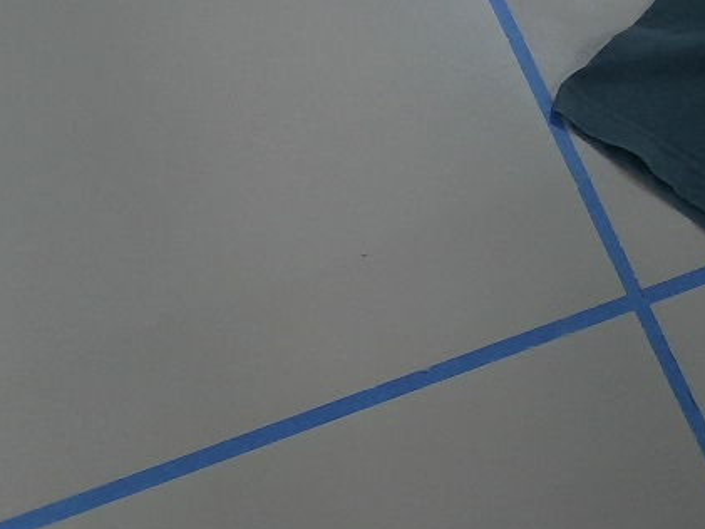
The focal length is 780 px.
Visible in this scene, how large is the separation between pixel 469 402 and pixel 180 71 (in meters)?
0.27

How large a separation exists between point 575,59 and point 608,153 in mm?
68

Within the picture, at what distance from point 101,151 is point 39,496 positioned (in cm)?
20.0

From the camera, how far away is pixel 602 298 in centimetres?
45.5

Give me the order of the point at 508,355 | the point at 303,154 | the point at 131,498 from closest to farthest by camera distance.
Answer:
1. the point at 131,498
2. the point at 508,355
3. the point at 303,154

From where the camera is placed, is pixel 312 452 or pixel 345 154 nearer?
pixel 312 452

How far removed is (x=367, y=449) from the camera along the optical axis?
0.43 metres

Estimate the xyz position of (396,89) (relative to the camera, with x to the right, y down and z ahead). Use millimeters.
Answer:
(28, -110, 491)

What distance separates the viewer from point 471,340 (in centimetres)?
44.6

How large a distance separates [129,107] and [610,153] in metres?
0.30

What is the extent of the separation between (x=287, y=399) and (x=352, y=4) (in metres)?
0.26

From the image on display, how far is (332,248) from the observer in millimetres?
460

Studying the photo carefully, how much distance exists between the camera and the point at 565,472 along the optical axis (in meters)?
0.43

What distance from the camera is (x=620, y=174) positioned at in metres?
0.48

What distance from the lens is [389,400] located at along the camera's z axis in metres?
0.43

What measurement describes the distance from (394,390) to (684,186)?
0.722ft

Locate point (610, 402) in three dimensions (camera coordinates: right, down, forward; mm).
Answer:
(147, 79, 438)

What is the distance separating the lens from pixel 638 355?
0.45m

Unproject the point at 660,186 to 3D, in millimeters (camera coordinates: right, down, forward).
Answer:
(191, -48, 477)

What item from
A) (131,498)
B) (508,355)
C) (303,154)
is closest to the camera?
(131,498)

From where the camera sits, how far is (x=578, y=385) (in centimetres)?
44.0

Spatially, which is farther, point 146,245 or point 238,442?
point 146,245

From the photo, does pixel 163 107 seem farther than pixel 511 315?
Yes
